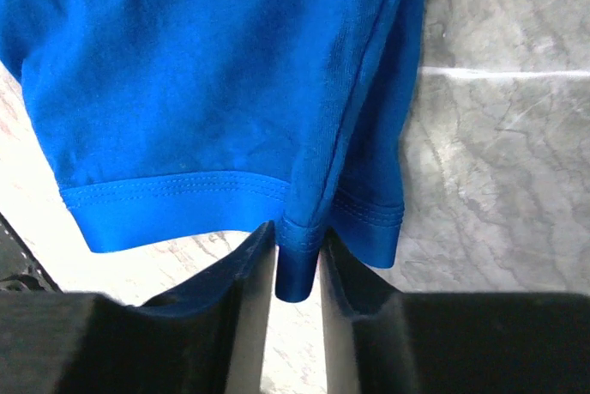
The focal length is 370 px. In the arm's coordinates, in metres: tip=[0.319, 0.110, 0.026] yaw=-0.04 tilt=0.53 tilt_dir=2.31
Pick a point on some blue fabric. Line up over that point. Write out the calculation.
Blue fabric: at (219, 93)
Spot straight below the gripper: (295, 233)
Gap right in the image ≈ -0.028 m
Gap up in the image ≈ 0.054 m
Image right, in the arm's axes = (cos(yaw), sin(yaw)) = (cos(-0.04), sin(-0.04)) = (0.999, -0.040)
Image up, in the arm's axes = (-sin(yaw), cos(yaw)) = (0.040, 0.999)
Move = gap right × image right + gap up × image up = -0.028 × (0.999, -0.040) + 0.054 × (0.040, 0.999) = (-0.026, 0.055) m
New position = tip + move = (0.319, 0.110) + (-0.026, 0.055) = (0.293, 0.165) m
Distance to move = √((-0.026)² + 0.055²) = 0.061 m
Already lined up (within 0.02 m)? 0.061 ≥ 0.02, so no
